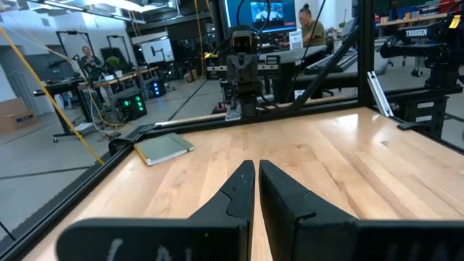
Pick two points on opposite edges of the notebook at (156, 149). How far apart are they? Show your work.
Physical span ≈ 13.0 cm
Opposite edges: (140, 155), (185, 140)
Span in the image = √((185 − 140)² + (155 − 140)²) = 47 px
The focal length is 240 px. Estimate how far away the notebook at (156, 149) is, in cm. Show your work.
Distance from the camera = focal length × physical span / span in the image = 240 × 13.0 / 47 = 66.4 cm
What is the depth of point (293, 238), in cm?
6.2
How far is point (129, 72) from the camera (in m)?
5.26
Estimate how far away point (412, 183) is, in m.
0.36
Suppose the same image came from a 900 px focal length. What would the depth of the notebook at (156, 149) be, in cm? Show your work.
Distance from the camera = focal length × physical span / span in the image = 900 × 13.0 / 47 = 248.9 cm
